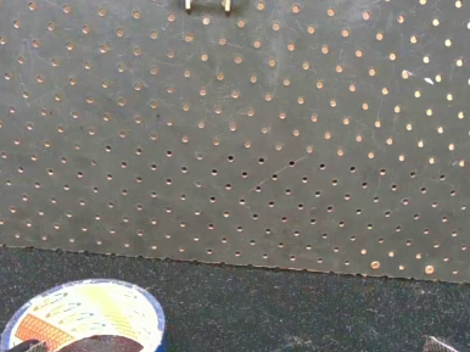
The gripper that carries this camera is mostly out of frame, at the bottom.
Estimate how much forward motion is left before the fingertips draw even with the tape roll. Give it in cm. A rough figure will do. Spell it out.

Thirteen centimetres

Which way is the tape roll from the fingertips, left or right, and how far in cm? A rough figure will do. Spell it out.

Eleven centimetres to the left

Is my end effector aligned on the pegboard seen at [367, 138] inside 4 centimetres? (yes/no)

No

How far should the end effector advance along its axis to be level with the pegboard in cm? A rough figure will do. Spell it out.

Twenty-five centimetres

